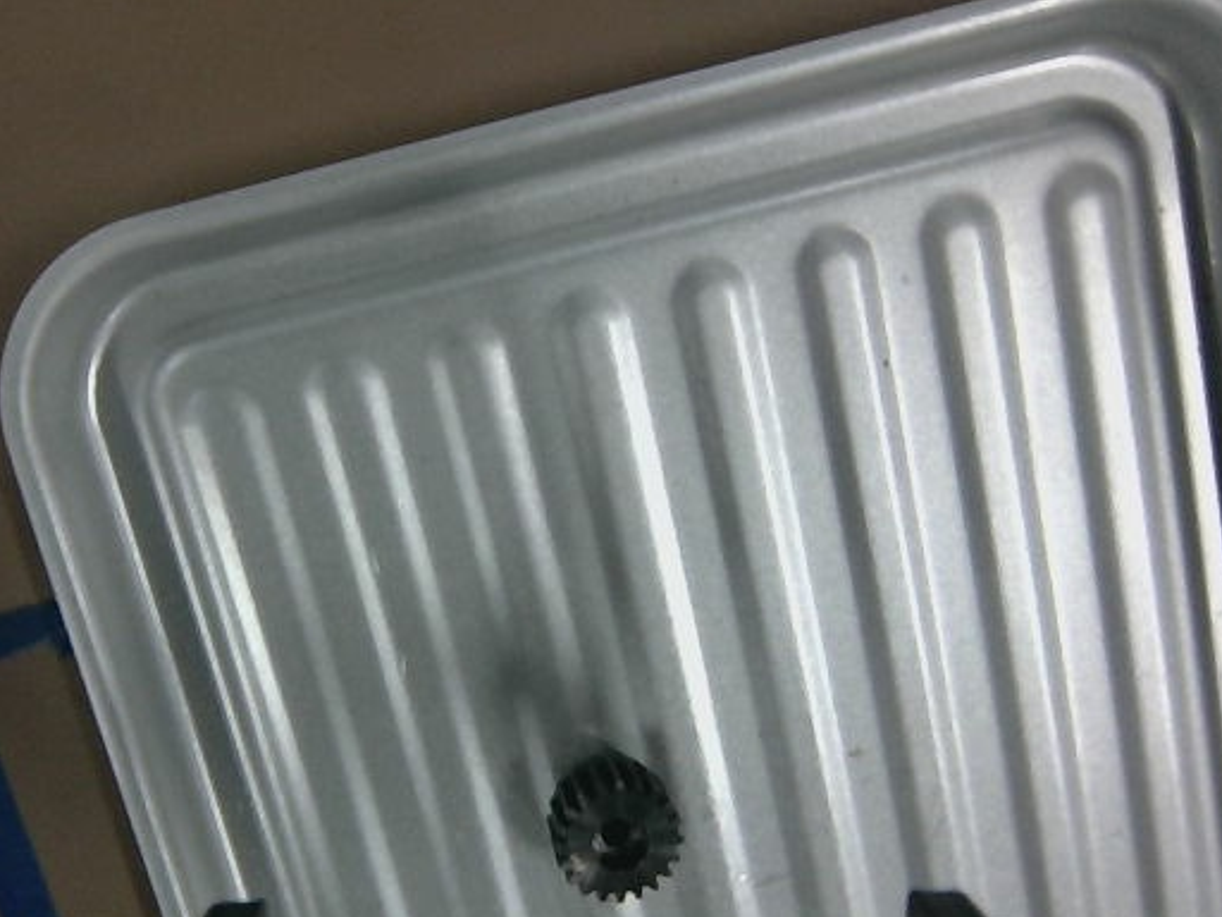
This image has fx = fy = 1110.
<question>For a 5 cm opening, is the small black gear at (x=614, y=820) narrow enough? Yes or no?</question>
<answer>yes</answer>
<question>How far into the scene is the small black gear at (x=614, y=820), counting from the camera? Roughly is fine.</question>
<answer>approximately 18 cm</answer>
